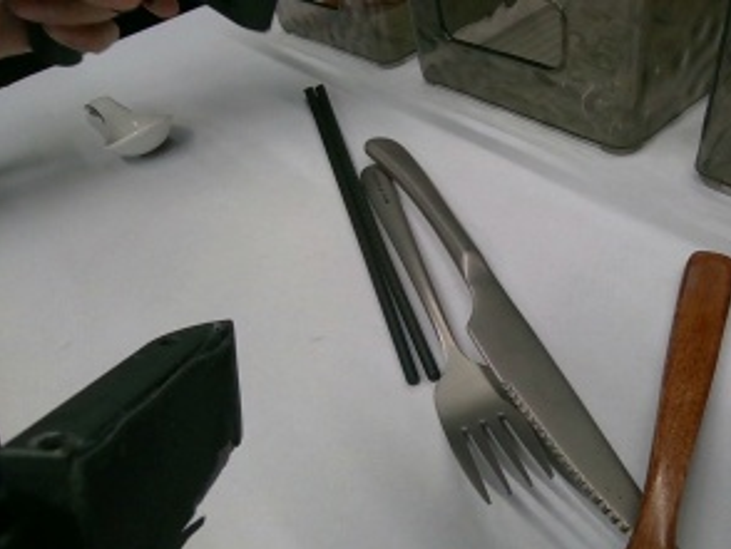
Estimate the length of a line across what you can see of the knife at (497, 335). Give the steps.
Actual size: about 1.7 cm
Endpoints: (481, 347), (522, 319)
Size in the image = sqrt((522 - 481)^2 + (347 - 319)^2) = 50 px
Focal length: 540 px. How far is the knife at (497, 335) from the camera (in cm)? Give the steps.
Distance = focal length * actual size / size in the image = 540 * 1.7 / 50 = 18.4 cm
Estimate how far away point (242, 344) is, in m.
0.21
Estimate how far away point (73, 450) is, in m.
0.06
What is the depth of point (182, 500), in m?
0.07
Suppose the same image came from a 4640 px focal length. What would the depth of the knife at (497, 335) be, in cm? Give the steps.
Distance = focal length * actual size / size in the image = 4640 * 1.7 / 50 = 157.8 cm
